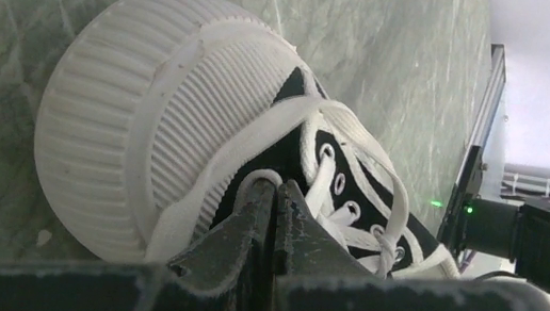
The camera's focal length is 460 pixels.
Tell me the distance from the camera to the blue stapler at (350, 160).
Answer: Blue stapler not found.
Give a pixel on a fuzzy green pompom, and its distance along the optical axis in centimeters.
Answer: Not found.
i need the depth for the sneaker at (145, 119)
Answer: 10.5 centimetres.
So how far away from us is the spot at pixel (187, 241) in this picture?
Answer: 11.6 centimetres.
